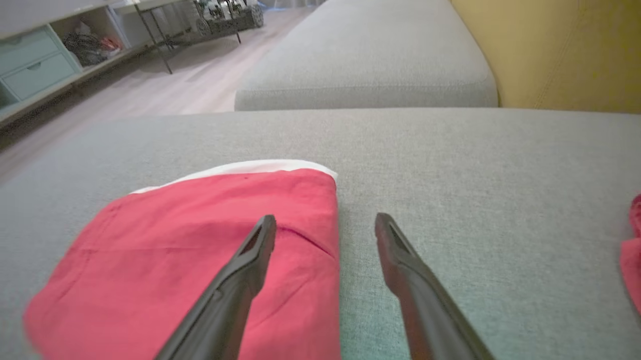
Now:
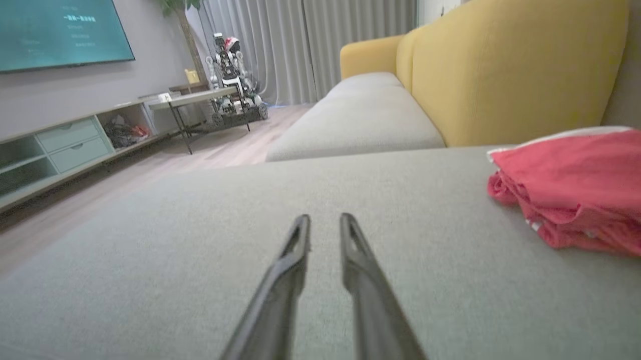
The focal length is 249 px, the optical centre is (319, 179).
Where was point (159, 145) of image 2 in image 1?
[139, 59]
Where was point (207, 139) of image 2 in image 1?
[190, 54]
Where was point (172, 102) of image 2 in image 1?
[139, 4]
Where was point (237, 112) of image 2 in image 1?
[226, 16]
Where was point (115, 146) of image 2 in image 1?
[83, 63]
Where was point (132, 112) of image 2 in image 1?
[97, 18]
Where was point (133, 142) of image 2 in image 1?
[104, 58]
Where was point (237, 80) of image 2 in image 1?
out of view
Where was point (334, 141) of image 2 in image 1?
[331, 76]
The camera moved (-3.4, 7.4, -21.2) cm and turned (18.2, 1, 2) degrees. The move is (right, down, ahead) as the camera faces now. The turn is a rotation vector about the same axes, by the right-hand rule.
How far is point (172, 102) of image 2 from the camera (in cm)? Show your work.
Match in image 1: (139, 4)
Lens distortion: too large to triangulate
Depth by eye ≈ 203.2 cm
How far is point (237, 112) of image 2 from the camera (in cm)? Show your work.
Match in image 1: (226, 16)
Lens distortion: small
Without the rotation = (226, 16) rotated by (-18.2, -1, -2) degrees = (230, 114)
Parallax in x = 230 - 237 = -7 px, too small to triangulate
Depth by eye ≈ 305.2 cm
